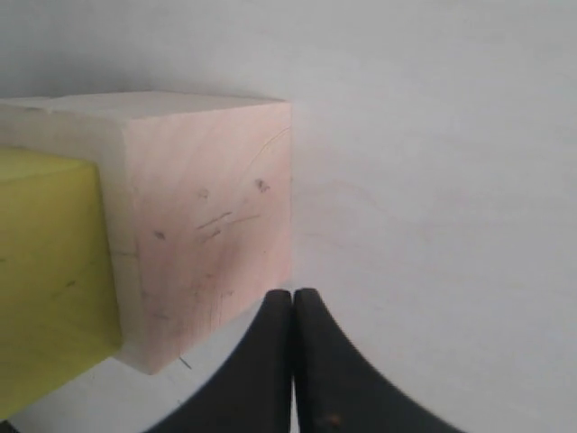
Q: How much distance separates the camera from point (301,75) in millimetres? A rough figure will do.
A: 171 mm
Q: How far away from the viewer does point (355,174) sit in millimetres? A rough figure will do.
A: 168 mm
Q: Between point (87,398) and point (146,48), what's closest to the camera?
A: Point (146,48)
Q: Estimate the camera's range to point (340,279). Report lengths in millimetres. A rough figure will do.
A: 185 mm
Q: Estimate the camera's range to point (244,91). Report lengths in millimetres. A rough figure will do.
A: 188 mm
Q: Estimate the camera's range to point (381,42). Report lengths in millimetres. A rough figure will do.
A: 150 mm
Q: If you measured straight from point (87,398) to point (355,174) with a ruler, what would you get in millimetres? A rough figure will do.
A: 309 mm
